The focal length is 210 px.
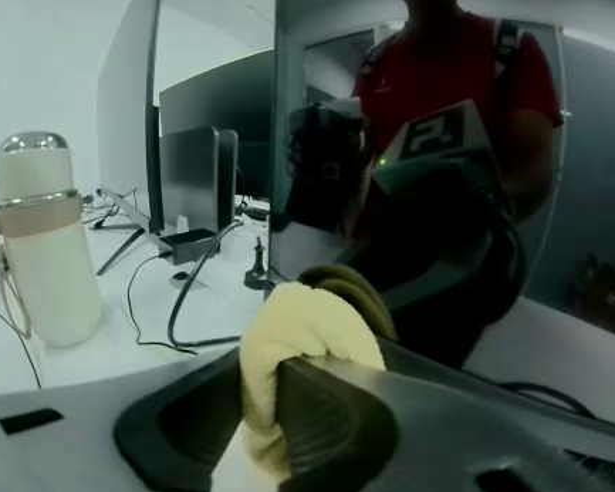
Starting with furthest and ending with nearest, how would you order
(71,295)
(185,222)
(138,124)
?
(185,222), (138,124), (71,295)

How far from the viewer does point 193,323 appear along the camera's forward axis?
230 mm

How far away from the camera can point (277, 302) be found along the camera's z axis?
0.306 feet

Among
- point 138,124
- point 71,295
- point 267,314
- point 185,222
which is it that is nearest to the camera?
point 267,314

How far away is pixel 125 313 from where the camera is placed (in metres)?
0.208

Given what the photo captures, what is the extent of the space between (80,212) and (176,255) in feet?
0.475

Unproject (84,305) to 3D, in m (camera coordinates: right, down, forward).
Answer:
(-0.219, 0.063, 0.138)

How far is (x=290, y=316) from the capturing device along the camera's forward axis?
0.093 meters

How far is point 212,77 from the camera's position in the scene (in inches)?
18.84

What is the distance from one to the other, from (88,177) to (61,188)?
1793mm

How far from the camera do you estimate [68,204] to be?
0.114 metres

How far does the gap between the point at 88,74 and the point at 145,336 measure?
81.83 inches

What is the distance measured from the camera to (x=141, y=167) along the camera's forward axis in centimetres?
18.6

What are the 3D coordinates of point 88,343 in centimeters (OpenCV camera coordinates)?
(-23.5, 11.4, 14.8)

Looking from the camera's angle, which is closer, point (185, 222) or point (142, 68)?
point (142, 68)

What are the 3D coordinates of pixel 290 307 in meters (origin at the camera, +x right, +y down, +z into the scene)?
(-0.007, 0.027, 0.093)

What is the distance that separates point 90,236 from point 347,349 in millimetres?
638

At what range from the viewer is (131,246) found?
367 millimetres

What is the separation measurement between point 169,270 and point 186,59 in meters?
2.378

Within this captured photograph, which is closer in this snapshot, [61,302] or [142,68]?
[61,302]

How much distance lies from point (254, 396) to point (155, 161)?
0.234 m

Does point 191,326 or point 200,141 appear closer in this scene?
point 191,326

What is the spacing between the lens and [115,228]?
431 millimetres
